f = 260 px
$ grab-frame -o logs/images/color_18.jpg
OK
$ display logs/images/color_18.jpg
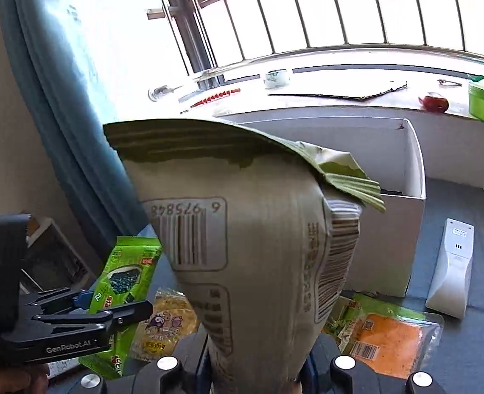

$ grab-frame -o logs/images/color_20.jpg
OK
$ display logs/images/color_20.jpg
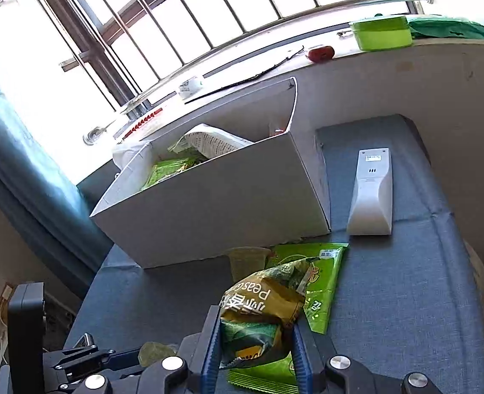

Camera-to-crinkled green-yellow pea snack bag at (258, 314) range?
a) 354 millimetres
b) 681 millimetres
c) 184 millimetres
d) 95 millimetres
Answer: d
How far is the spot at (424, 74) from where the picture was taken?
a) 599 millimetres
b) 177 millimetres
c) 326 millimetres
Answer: c
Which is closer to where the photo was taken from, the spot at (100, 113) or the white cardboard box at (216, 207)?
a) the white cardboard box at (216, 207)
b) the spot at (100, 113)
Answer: a
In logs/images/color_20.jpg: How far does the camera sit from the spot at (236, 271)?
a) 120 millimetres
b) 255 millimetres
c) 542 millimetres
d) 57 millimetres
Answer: b
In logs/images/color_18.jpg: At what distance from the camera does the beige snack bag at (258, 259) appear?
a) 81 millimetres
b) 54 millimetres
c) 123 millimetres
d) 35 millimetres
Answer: b
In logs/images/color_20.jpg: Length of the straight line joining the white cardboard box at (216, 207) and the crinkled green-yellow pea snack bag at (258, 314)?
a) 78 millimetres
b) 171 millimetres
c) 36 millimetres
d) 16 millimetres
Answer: b
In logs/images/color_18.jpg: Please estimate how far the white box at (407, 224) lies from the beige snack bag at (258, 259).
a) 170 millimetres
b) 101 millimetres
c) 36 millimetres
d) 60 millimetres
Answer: a
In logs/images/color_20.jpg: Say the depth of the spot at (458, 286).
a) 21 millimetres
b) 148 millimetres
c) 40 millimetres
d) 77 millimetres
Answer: b
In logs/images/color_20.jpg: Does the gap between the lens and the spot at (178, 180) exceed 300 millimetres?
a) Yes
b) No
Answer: b
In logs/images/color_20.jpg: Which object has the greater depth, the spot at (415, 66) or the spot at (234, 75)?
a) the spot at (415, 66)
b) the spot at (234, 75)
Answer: b
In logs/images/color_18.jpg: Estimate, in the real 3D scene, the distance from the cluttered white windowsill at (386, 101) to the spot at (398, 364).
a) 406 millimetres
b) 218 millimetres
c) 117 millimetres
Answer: a
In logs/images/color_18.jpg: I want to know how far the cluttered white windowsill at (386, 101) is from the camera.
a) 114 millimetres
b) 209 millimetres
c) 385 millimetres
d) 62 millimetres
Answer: c
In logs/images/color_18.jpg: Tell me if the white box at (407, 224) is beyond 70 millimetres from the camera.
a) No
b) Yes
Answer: b
